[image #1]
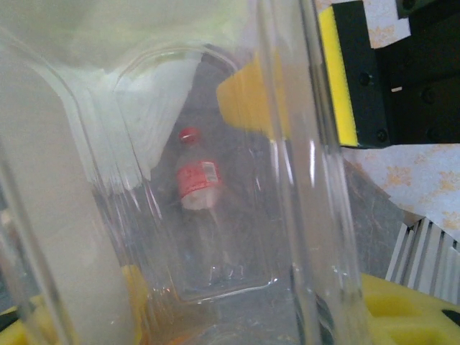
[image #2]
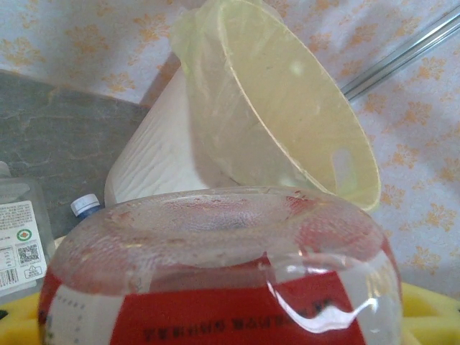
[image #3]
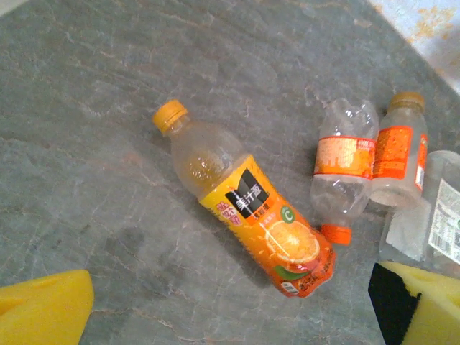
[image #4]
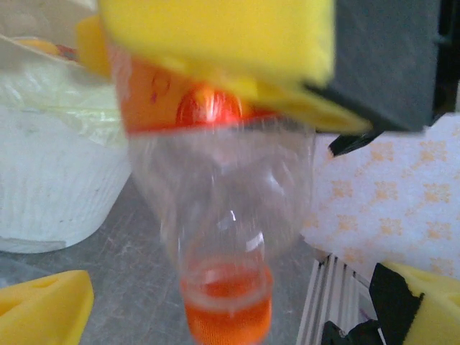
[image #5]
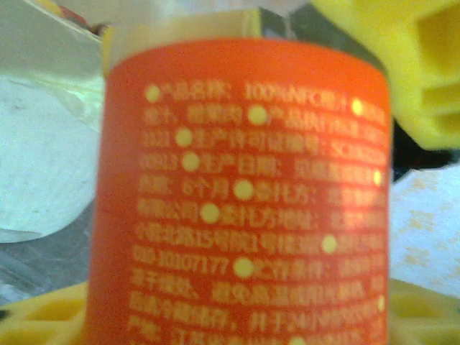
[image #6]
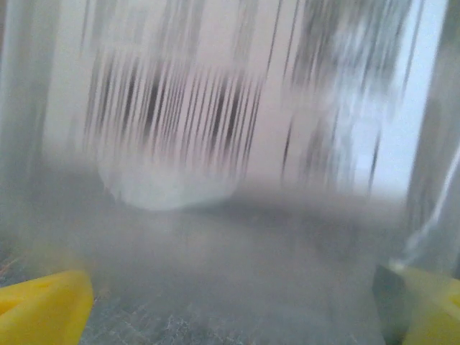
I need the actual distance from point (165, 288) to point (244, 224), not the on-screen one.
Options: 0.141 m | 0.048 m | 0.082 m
0.141 m
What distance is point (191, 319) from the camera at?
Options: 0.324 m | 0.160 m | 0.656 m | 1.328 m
0.324 m
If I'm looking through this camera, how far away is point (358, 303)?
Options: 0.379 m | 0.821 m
0.379 m
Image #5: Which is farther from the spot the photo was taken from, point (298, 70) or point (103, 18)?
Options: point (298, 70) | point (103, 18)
point (103, 18)
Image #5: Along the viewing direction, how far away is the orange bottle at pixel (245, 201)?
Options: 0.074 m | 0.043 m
0.043 m
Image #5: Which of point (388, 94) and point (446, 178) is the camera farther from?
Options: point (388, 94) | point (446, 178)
point (446, 178)
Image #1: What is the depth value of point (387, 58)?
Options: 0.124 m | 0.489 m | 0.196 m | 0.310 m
0.124 m
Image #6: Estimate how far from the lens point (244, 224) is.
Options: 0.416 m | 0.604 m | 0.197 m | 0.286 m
0.416 m
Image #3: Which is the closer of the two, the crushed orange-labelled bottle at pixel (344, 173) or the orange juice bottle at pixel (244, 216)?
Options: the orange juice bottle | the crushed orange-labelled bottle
the orange juice bottle
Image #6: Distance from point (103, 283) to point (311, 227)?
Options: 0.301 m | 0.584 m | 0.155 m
0.301 m
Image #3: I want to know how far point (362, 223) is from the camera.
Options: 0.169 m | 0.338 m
0.338 m
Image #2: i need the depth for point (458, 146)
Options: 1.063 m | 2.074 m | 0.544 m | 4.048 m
0.544 m
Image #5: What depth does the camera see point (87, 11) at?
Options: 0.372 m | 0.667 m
0.372 m
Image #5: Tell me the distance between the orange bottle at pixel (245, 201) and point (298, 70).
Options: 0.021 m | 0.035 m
0.021 m
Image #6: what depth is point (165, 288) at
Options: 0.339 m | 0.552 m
0.339 m
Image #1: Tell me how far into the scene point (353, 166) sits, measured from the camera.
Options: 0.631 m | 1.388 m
0.631 m
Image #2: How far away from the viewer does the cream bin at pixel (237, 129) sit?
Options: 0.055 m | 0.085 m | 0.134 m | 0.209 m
0.209 m
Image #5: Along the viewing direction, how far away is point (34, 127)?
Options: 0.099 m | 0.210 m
0.210 m
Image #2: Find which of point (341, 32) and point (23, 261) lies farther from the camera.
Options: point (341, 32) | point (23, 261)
point (341, 32)
